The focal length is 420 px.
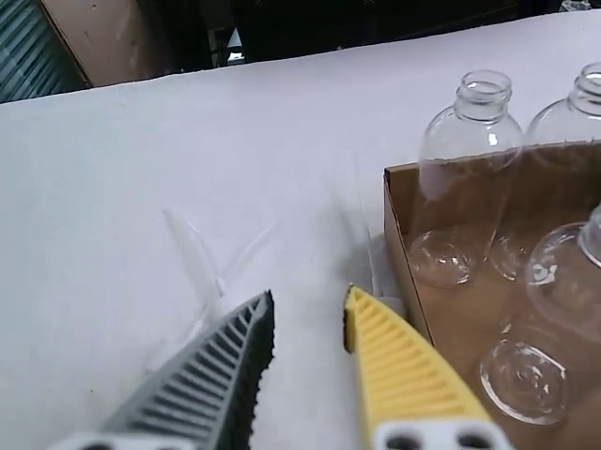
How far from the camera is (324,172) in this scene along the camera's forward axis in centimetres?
30.7

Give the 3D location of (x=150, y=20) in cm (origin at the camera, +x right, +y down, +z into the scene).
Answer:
(-39.5, -54.1, 112.0)

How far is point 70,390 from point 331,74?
12.50 inches

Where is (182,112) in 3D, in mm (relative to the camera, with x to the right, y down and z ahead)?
(-106, -101, 381)

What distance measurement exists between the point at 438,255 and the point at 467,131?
88 millimetres

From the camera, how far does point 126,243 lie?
0.28m

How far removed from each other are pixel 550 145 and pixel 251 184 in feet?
0.63

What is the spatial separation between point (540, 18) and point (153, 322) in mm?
435

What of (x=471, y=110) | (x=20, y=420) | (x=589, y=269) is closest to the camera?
(x=589, y=269)

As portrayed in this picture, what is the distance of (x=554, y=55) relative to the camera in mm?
365

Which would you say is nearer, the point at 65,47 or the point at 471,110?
the point at 471,110

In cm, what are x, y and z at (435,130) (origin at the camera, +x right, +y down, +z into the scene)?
(5.7, -4.0, 17.9)

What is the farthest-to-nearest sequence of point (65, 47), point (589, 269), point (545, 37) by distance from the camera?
1. point (65, 47)
2. point (545, 37)
3. point (589, 269)

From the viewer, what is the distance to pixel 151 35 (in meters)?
1.12

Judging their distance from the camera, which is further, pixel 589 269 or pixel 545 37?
pixel 545 37

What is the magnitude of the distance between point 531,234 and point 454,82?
0.562 feet

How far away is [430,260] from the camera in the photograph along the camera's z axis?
0.24 meters

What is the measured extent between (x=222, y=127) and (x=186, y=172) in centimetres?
5.8

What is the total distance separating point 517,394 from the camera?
0.19 metres

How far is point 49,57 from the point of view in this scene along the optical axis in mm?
831

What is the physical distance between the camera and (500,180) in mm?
187

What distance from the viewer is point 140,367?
0.739 ft

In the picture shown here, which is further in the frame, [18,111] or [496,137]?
[18,111]
